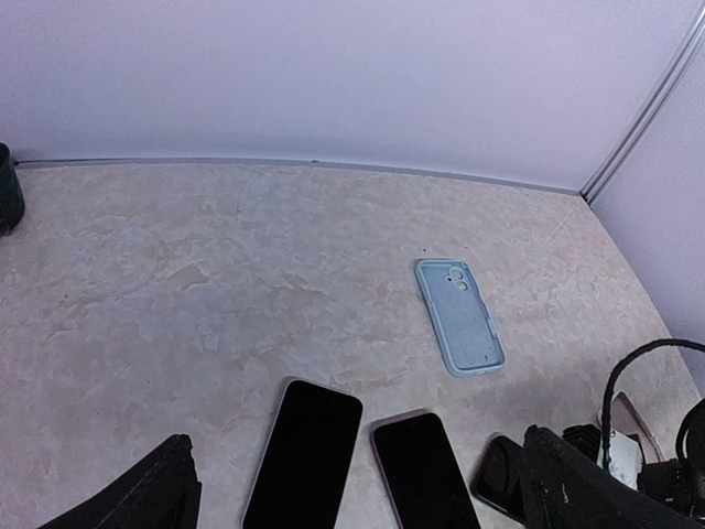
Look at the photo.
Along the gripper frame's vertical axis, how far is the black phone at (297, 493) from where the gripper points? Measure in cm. 19.2 cm down
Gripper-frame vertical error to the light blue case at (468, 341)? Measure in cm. 17.3 cm down
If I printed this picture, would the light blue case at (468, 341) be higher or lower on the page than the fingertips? higher
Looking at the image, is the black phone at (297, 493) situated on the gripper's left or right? left
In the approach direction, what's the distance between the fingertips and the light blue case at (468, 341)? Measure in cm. approximately 27.5 cm
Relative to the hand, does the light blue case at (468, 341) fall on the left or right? right
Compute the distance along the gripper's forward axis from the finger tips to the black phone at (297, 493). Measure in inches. approximately 4.0 in
